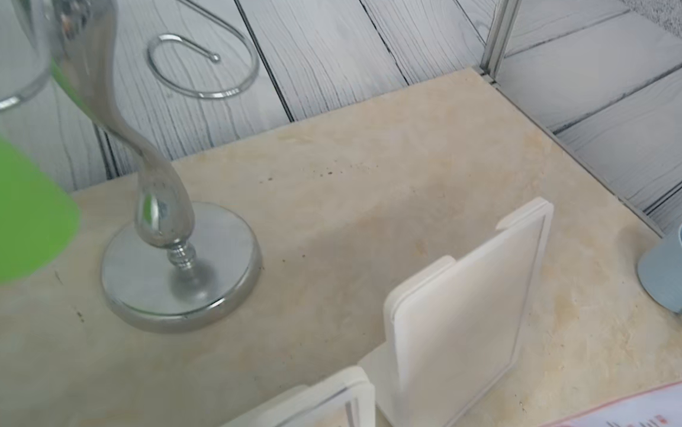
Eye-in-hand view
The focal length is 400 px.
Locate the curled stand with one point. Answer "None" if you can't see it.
(x=65, y=13)

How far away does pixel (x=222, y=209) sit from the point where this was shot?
51.5 centimeters.

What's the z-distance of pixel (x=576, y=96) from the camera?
66.0 centimeters.

